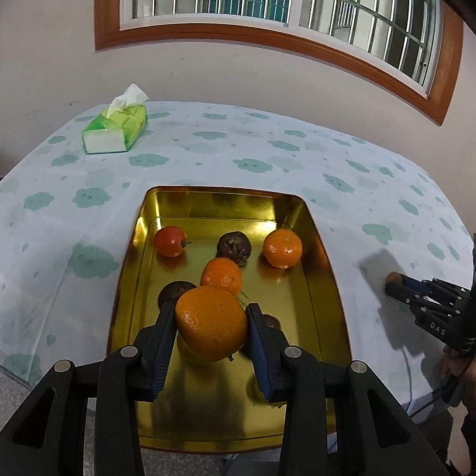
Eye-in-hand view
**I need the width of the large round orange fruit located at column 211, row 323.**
32 mm wide.

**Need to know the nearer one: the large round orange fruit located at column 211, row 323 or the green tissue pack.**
Closer: the large round orange fruit

